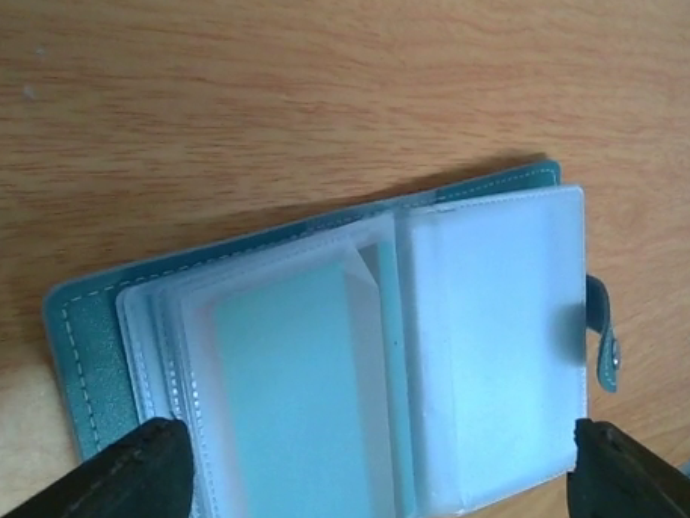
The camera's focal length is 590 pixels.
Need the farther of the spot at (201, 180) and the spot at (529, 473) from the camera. spot at (529, 473)
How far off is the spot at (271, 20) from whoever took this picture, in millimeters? 130
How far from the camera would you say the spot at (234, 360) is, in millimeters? 126
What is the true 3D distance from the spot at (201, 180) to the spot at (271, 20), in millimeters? 39
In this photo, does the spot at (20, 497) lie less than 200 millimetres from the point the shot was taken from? Yes
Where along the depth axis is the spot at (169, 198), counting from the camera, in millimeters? 125
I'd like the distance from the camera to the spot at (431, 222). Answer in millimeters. 157
